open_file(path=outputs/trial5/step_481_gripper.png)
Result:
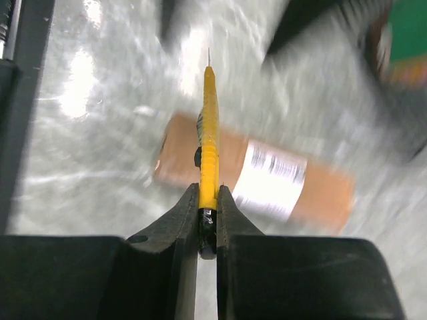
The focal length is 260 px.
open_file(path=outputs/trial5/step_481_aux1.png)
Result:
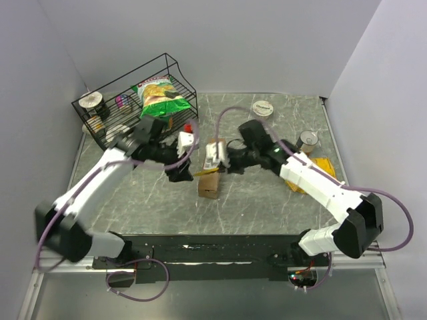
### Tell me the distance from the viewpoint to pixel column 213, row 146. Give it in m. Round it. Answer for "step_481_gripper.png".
Depth: 0.15 meters.

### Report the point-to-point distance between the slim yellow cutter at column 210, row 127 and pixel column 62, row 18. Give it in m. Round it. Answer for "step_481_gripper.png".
Around 0.27 meters, point to point.

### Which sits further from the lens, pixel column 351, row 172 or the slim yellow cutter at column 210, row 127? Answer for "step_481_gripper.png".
Pixel column 351, row 172 is further away.

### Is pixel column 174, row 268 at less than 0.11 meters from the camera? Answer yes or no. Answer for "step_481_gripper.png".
Yes.

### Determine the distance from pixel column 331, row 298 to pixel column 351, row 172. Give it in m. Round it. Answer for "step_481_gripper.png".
About 0.43 meters.

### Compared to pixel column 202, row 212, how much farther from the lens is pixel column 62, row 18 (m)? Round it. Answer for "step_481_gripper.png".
By about 0.18 meters.

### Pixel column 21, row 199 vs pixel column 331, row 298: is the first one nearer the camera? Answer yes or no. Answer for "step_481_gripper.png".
No.

